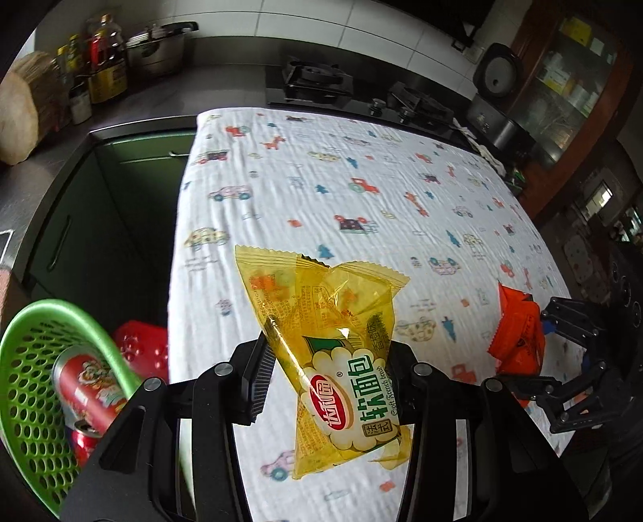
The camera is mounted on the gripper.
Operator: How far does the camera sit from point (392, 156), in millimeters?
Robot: 439 mm.
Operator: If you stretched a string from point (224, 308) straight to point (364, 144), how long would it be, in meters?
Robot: 0.390 m.
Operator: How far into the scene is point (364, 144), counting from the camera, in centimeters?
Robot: 43.7 cm.
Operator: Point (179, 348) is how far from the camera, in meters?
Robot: 0.174 m.
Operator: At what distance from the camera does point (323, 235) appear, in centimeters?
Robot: 28.0 cm.
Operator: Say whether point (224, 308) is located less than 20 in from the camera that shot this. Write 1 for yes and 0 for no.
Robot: 1
